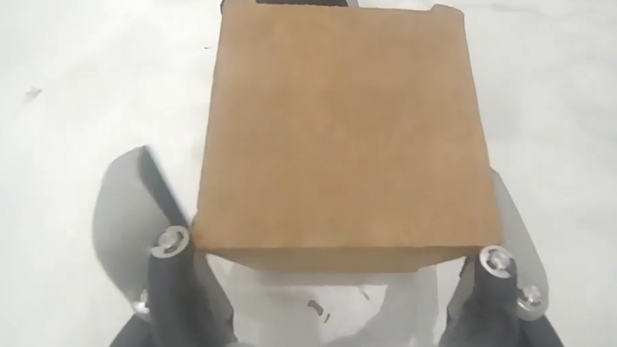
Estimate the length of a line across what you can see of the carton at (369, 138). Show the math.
Actual size ≈ 8.0 cm
Edges: (207, 134), (485, 142)
Size in pixels = √((485 − 207)² + (142 − 134)²) = 278 px
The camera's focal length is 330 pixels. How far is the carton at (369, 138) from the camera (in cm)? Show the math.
Depth = focal length × actual size ÷ size in pixels = 330 × 8.0 ÷ 278 = 9.5 cm
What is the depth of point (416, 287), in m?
0.16
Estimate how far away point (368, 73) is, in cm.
9.8
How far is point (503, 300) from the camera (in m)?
0.07
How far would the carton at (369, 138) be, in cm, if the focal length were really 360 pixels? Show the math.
Depth = focal length × actual size ÷ size in pixels = 360 × 8.0 ÷ 278 = 10.4 cm
